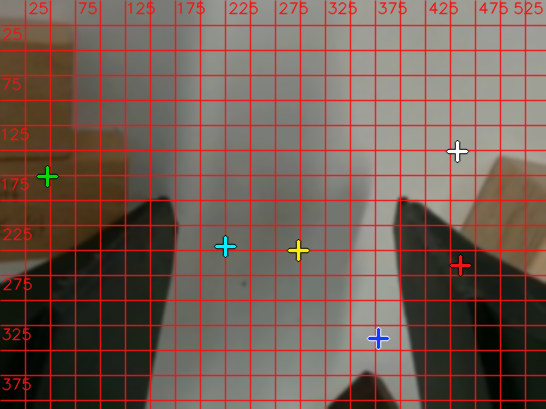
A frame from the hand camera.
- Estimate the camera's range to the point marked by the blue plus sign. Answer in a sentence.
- The point marked by the blue plus sign has a depth from the camera of 8 inches.
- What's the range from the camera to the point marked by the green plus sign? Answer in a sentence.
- The point marked by the green plus sign appears at a camera distance of 5 inches.
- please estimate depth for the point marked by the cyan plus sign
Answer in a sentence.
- The point marked by the cyan plus sign sits 7 inches from the camera.
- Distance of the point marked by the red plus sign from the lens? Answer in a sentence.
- Looking through the camera, the point marked by the red plus sign is about 4 inches away.
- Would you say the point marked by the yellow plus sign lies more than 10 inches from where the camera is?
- no
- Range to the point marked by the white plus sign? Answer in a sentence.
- Looking through the camera, the point marked by the white plus sign is about 7 inches away.
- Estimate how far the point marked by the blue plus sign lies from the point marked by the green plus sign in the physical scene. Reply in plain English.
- Straight-line distance, the point marked by the green plus sign to the point marked by the blue plus sign: 5 inches.
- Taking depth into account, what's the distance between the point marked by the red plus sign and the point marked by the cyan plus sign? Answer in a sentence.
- Measured point to point, the point marked by the red plus sign and the point marked by the cyan plus sign are 3 inches apart.
